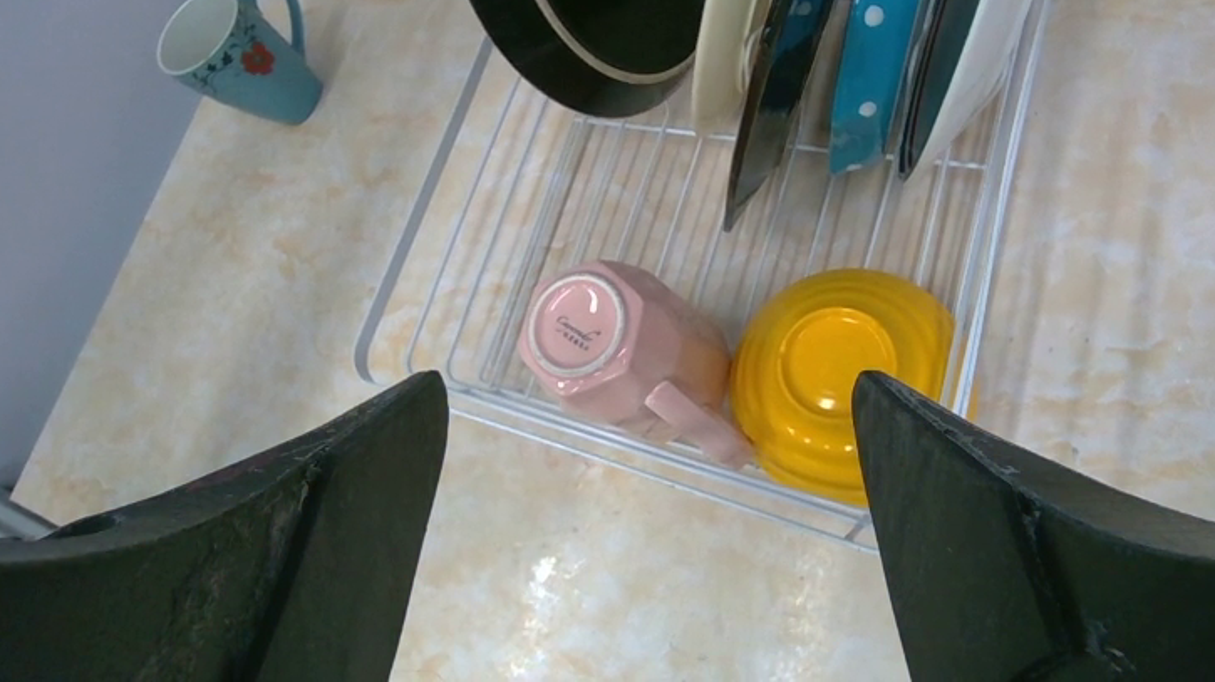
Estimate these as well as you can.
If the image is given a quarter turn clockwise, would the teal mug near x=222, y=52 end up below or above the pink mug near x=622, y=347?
above
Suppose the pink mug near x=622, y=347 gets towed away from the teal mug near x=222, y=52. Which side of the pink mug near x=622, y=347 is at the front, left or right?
right
